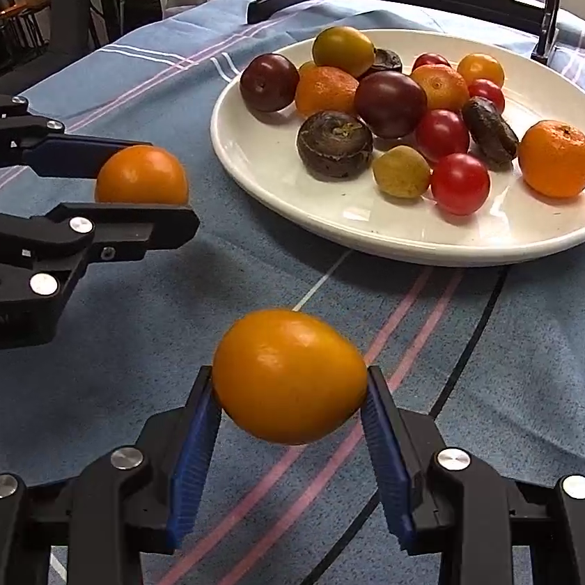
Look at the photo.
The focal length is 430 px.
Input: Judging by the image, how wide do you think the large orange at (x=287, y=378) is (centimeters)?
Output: 3.8cm
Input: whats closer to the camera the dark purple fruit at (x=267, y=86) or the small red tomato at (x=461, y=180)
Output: The small red tomato
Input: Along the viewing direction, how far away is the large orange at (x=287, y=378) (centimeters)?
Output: 9.9cm
